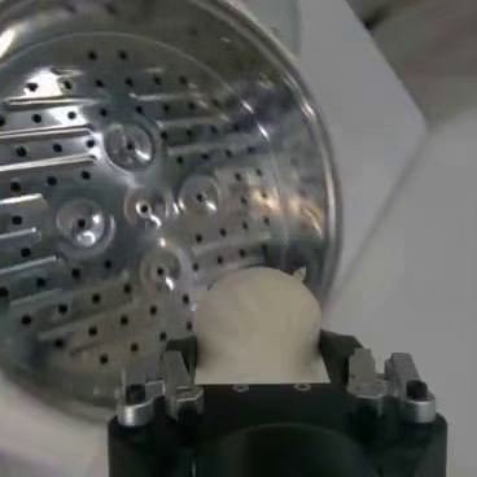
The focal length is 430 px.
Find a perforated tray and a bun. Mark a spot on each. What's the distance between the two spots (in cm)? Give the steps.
Perforated tray: at (103, 221), depth ≈ 32.5 cm
Bun: at (258, 318), depth ≈ 21.9 cm
Gap in the image plane ≈ 12.7 cm
Depth gap = 32.5 - 21.9 = 10.6 cm
Distance = √(gap in the image plane² + depth gap²) = √(12.7² + 10.6²) = 16.5 cm
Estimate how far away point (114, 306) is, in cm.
32.7
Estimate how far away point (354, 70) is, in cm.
69.2
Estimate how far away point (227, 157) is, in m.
0.38
